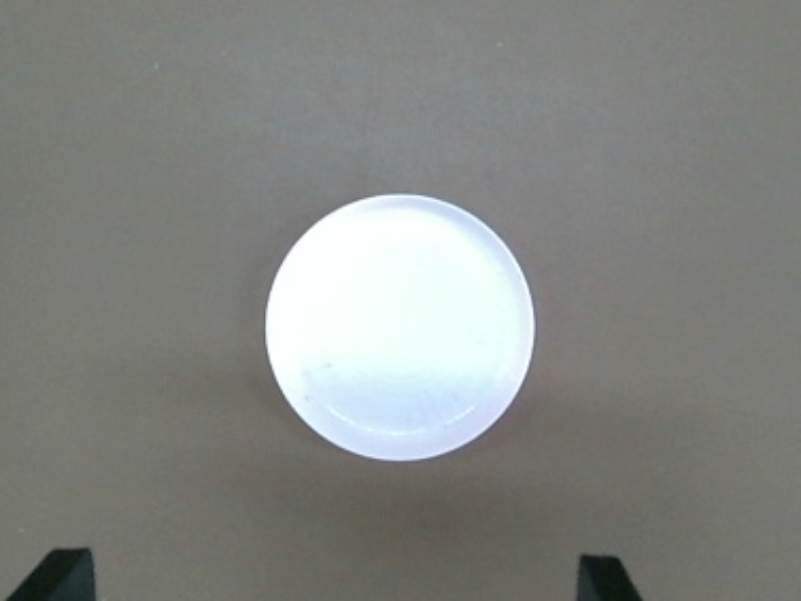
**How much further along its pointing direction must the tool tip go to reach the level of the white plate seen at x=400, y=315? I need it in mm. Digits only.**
413

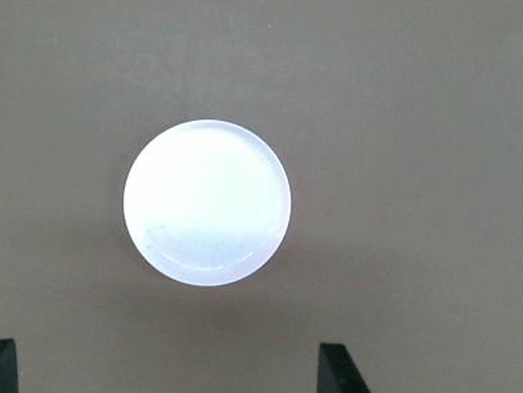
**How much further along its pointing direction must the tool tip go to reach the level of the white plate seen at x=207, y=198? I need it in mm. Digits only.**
414

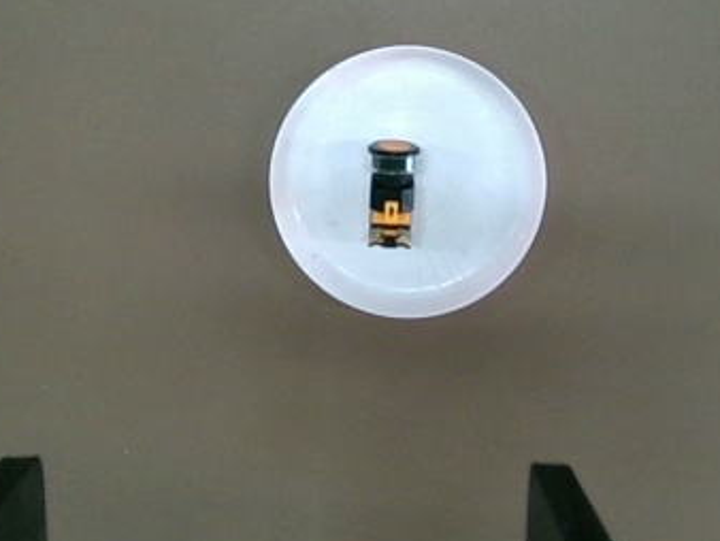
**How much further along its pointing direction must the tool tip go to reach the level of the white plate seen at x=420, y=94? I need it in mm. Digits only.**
396

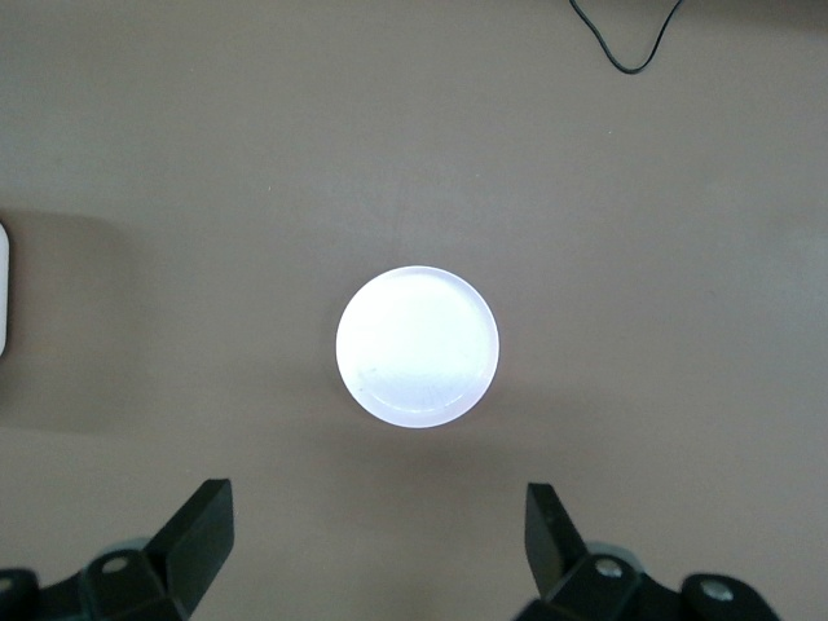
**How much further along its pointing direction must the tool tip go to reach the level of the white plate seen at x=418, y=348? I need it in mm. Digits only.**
414

